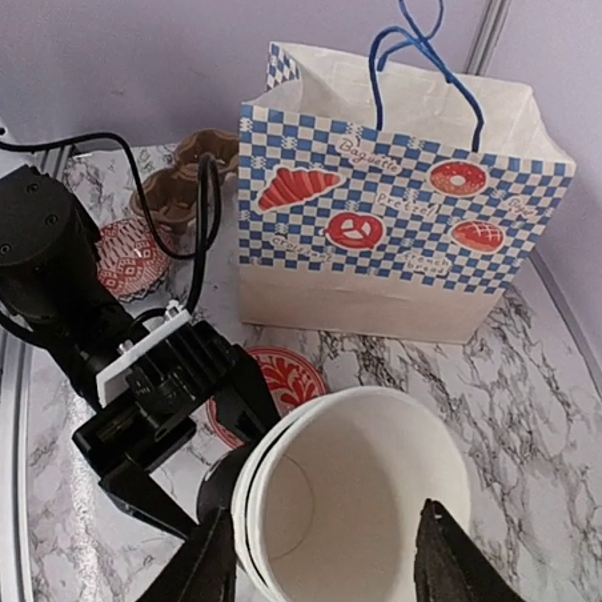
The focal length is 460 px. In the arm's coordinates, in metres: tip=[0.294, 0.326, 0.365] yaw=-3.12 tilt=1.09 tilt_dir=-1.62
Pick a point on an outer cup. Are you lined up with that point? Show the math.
Outer cup: pixel (333, 489)
Going straight down, the gripper lands at: (272, 573)
Offset right in the image ≈ 0.015 m
Offset up in the image ≈ 0.027 m
Image right, in the arm's axes = (cos(yaw), sin(yaw)) = (cos(-3.12), sin(-3.12)) = (-1.000, -0.022)
Image up, in the arm's axes = (-sin(yaw), cos(yaw)) = (0.022, -1.000)
Move = offset right × image right + offset up × image up = 0.015 × (-1.000, -0.022) + 0.027 × (0.022, -1.000) = (-0.014, -0.027) m
Target = tip + move = (0.294, 0.326) + (-0.014, -0.027) = (0.280, 0.299) m
Length of the move = √((-0.014)² + (-0.027)²) = 0.030 m
Lined up (within 0.02 m)? 0.030 ≥ 0.02, so no
